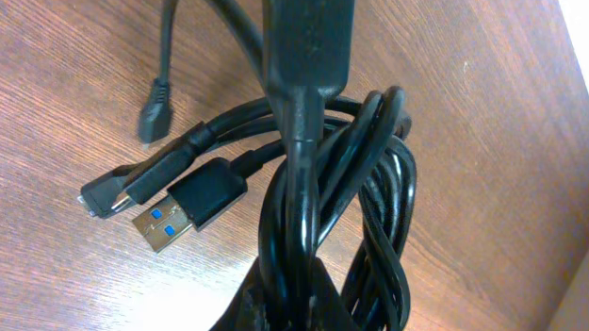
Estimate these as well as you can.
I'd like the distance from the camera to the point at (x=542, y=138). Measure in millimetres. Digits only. 508
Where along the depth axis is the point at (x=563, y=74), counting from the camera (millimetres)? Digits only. 494
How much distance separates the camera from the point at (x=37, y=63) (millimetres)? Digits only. 186
